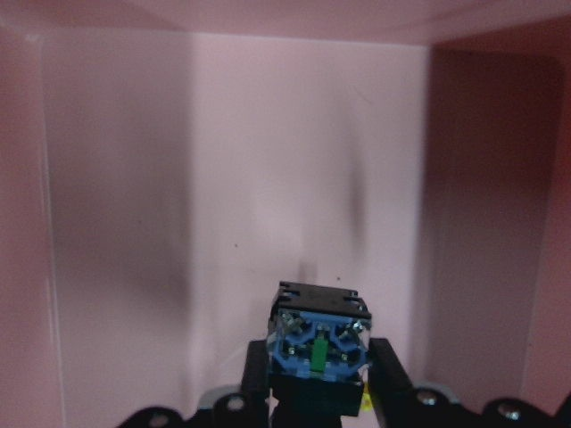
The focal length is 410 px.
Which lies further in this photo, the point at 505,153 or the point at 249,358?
the point at 505,153

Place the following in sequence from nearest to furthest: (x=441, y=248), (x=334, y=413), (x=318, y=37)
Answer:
1. (x=334, y=413)
2. (x=318, y=37)
3. (x=441, y=248)

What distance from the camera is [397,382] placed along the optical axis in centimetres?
12.3

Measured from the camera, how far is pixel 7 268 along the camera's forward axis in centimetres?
14.3

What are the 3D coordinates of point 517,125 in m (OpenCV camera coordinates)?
(0.101, -0.039, 0.181)

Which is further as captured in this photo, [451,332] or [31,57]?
[451,332]

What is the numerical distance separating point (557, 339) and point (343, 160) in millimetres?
126

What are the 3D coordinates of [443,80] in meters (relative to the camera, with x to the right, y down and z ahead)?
(0.066, -0.057, 0.175)

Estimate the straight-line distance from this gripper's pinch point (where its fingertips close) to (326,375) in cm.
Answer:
2.5

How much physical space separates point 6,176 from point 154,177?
51 millimetres

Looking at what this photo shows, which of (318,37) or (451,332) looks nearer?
(318,37)

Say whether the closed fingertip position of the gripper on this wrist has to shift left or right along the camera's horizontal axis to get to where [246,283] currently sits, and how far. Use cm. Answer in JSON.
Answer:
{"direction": "left", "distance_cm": 3.0}

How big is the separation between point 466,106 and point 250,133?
0.093 m

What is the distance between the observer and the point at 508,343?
0.198 metres

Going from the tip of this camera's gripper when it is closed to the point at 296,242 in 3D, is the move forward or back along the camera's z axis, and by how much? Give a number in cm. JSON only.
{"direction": "forward", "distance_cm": 2.0}

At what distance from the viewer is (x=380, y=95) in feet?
0.569

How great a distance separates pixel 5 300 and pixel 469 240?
18.6 cm

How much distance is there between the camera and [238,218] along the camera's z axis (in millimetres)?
176

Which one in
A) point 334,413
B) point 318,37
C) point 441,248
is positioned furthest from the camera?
point 441,248

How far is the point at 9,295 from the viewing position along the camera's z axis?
0.144 metres

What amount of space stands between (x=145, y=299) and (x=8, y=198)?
0.065m

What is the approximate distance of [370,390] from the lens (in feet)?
0.497

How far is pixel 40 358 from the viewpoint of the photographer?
0.164 meters

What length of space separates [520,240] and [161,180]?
0.162 meters

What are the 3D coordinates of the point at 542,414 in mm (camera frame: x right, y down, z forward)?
(64, 50, 102)

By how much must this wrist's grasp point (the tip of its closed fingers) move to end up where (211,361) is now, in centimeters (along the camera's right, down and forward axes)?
(-4.6, 0.7, 2.4)

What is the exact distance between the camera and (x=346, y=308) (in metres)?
0.144
